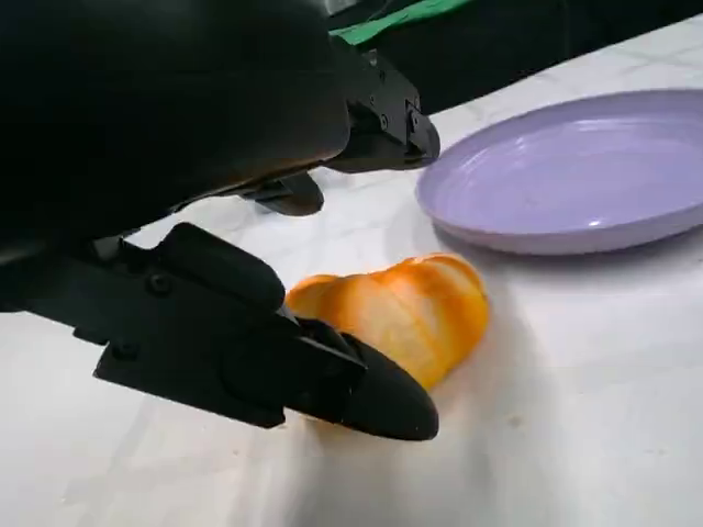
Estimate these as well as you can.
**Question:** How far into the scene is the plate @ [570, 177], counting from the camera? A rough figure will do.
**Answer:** 11 inches

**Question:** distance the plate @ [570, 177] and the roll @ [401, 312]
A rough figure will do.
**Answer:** 8 inches

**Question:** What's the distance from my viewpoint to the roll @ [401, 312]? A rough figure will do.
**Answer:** 7 inches

